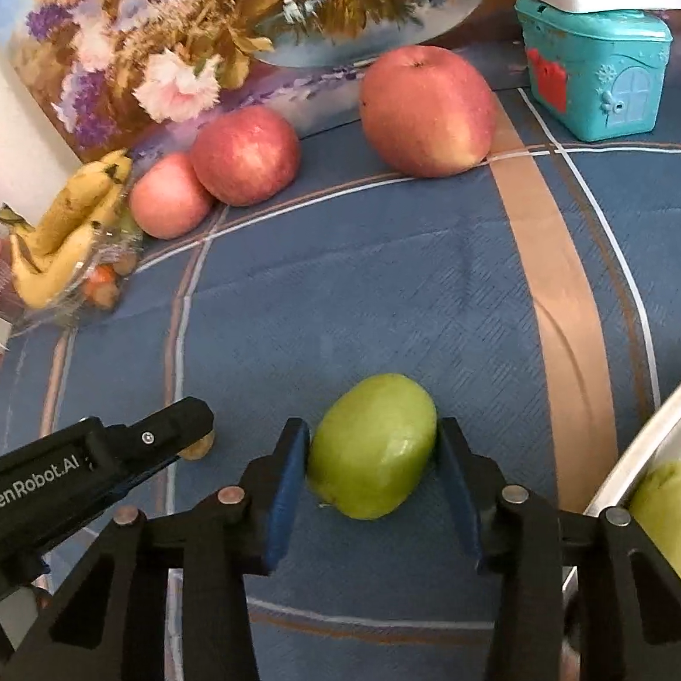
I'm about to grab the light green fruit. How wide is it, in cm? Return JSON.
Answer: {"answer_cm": 3.6}
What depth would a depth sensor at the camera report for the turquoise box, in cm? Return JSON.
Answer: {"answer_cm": 11.6}
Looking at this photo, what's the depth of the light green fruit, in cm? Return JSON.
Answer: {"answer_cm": 9.9}
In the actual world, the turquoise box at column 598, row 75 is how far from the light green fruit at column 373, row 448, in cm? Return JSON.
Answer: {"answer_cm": 20.1}
